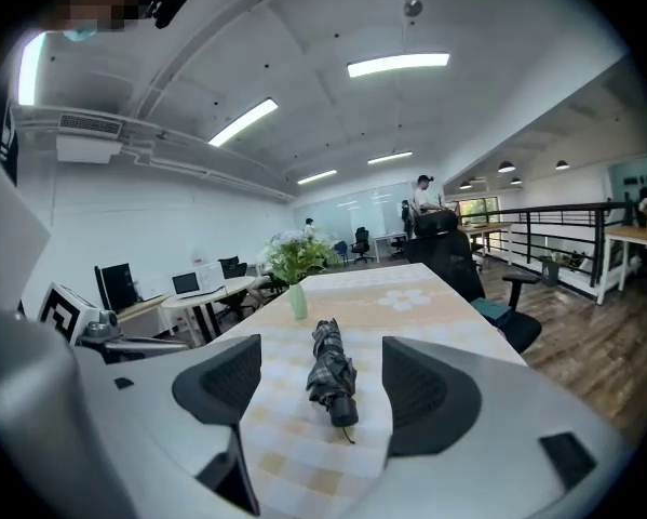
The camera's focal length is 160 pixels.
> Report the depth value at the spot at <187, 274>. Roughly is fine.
122 cm from the camera.
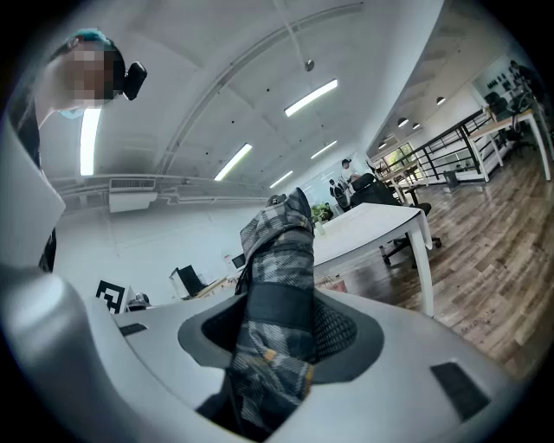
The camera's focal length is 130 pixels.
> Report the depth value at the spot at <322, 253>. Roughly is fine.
74 cm from the camera.
